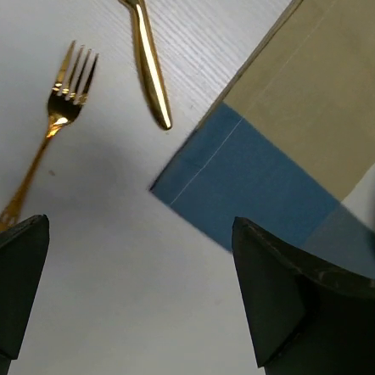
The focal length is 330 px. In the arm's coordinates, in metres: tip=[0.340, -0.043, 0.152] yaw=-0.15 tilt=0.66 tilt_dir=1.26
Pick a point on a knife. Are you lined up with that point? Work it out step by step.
Knife: at (149, 60)
Where the gripper would land if lowered vertically: (126, 169)
Error right in the picture ~ 0.019 m
Error up in the picture ~ 0.087 m
Picture right, in the arm's axes = (cos(yaw), sin(yaw)) = (cos(-0.15), sin(-0.15)) = (0.989, -0.149)
Picture up, in the arm's axes = (-sin(yaw), cos(yaw)) = (0.149, 0.989)
Move = error right * picture right + error up * picture up = 0.019 * (0.989, -0.149) + 0.087 * (0.149, 0.989) = (0.032, 0.083) m
Target = tip + move = (0.340, -0.043) + (0.032, 0.083) = (0.372, 0.040) m
Distance to move = sqrt(0.032**2 + 0.083**2) = 0.089 m
Lined up (within 0.02 m)? 0.089 >= 0.02, so no
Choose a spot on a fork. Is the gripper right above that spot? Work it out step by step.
Fork: at (47, 141)
Where the gripper would land if lowered vertically: (126, 169)
Error right in the picture ~ -0.064 m
Error up in the picture ~ 0.025 m
Picture right, in the arm's axes = (cos(yaw), sin(yaw)) = (cos(-0.15), sin(-0.15)) = (0.989, -0.149)
Picture up, in the arm's axes = (-sin(yaw), cos(yaw)) = (0.149, 0.989)
Move = error right * picture right + error up * picture up = -0.064 * (0.989, -0.149) + 0.025 * (0.149, 0.989) = (-0.060, 0.034) m
Target = tip + move = (0.340, -0.043) + (-0.060, 0.034) = (0.280, -0.009) m
Distance to move = sqrt((-0.060)**2 + 0.034**2) = 0.069 m
Lined up (within 0.02 m)? 0.069 >= 0.02, so no
